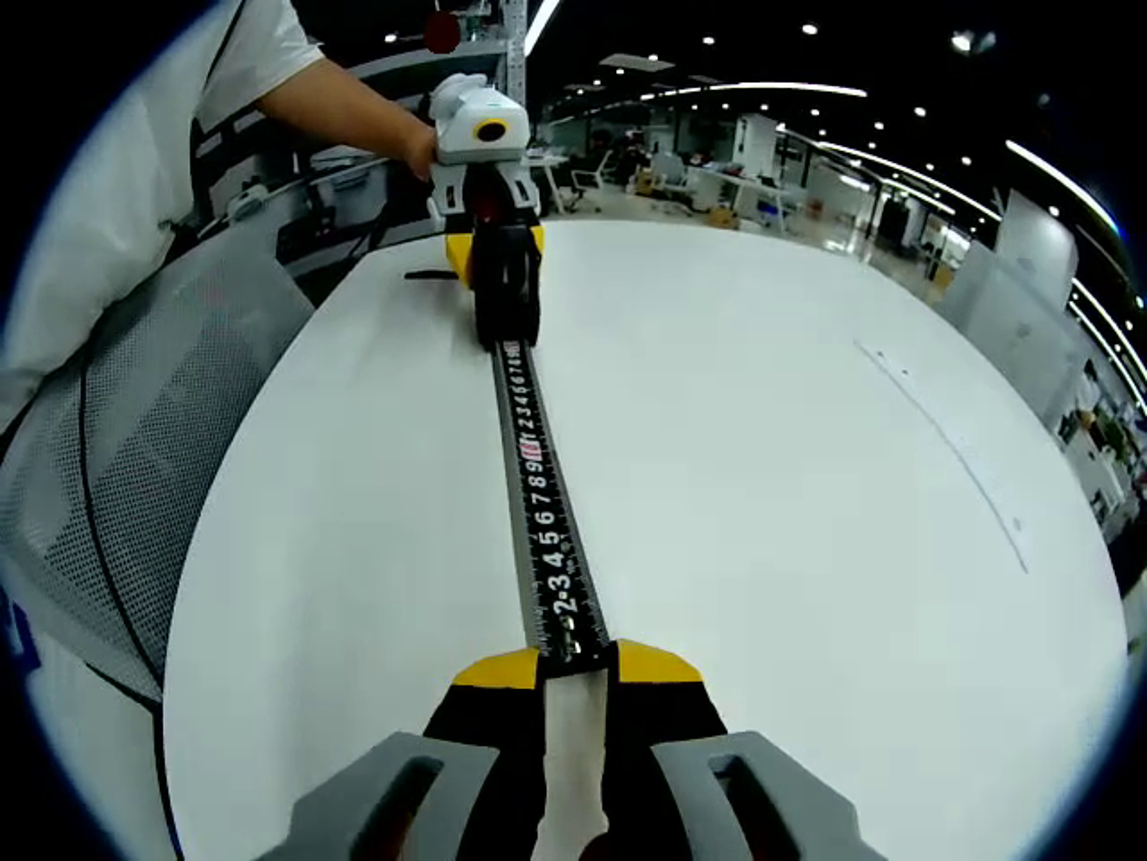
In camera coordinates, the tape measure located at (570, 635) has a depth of 114 millimetres.
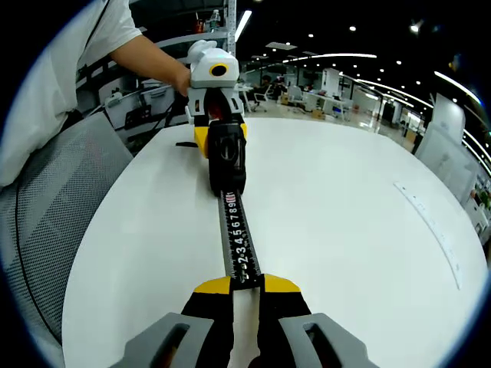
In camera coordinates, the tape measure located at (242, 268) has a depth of 116 millimetres.
